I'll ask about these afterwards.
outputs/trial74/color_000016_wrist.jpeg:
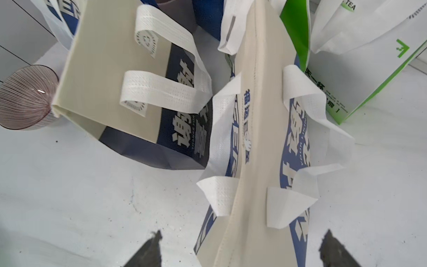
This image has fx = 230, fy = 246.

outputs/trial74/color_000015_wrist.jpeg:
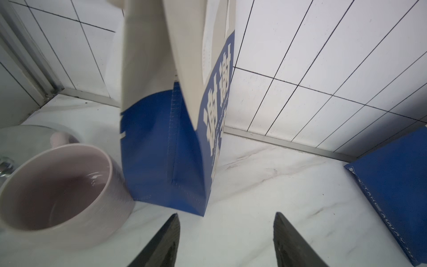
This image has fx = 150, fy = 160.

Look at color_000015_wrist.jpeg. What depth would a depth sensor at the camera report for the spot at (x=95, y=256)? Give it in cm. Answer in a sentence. From the look of it, the spot at (x=95, y=256) is 18.2 centimeters from the camera.
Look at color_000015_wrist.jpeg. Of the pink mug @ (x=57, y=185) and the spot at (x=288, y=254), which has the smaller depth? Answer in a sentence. The pink mug @ (x=57, y=185) and the spot at (x=288, y=254) differ in depth, and the closer of them is the spot at (x=288, y=254).
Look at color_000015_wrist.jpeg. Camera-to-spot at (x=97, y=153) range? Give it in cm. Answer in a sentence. The estimated depth of the spot at (x=97, y=153) from the camera is 18.4 centimeters.
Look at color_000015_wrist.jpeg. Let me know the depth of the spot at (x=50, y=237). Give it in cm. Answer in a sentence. The camera is separated from the spot at (x=50, y=237) by 13.1 centimeters.
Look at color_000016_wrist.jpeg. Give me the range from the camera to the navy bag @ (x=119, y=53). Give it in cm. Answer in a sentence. In camera coordinates, the navy bag @ (x=119, y=53) has a depth of 20.4 centimeters.
